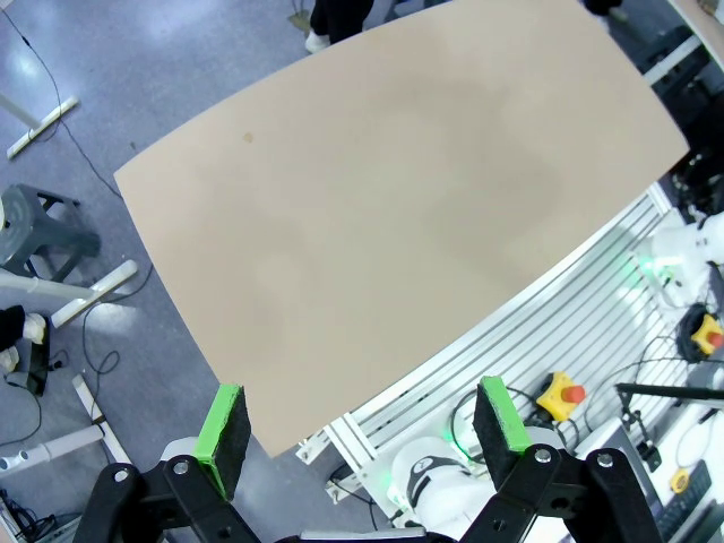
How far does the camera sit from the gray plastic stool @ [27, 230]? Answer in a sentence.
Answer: The distance between the lens and the gray plastic stool @ [27, 230] is 1104 millimetres.
